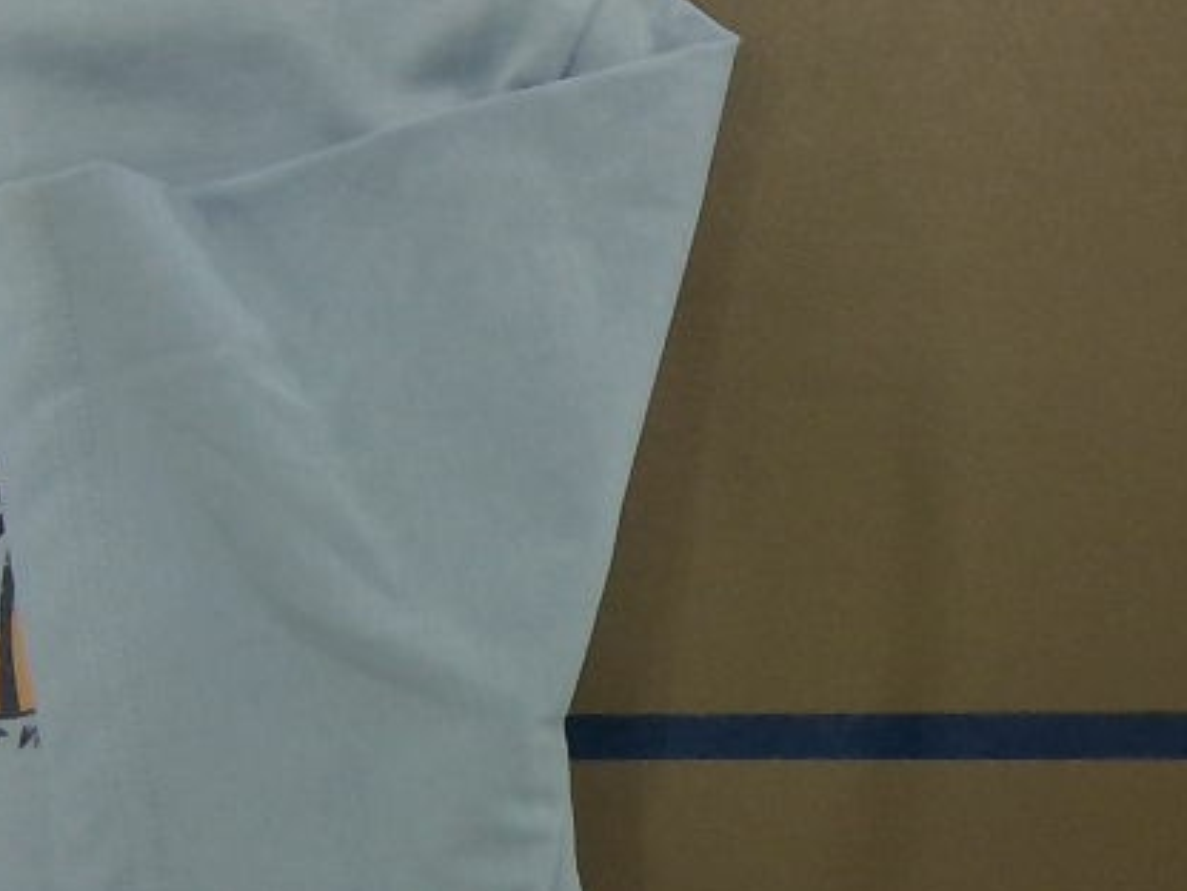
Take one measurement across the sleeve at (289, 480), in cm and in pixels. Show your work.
Real span ≈ 13.5 cm
Endpoints: (0, 466), (621, 497)
Span in the image = √((621 - 0)² + (497 - 466)²) = 622 px
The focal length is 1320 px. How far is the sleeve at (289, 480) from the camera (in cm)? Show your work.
Distance = focal length · real span / span in the image = 1320 · 13.5 / 622 = 28.6 cm
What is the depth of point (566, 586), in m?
0.281
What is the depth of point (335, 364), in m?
0.289
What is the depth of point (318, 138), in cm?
29.7
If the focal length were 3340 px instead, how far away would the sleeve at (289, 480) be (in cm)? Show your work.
Distance = focal length · real span / span in the image = 3340 · 13.5 / 622 = 72.5 cm
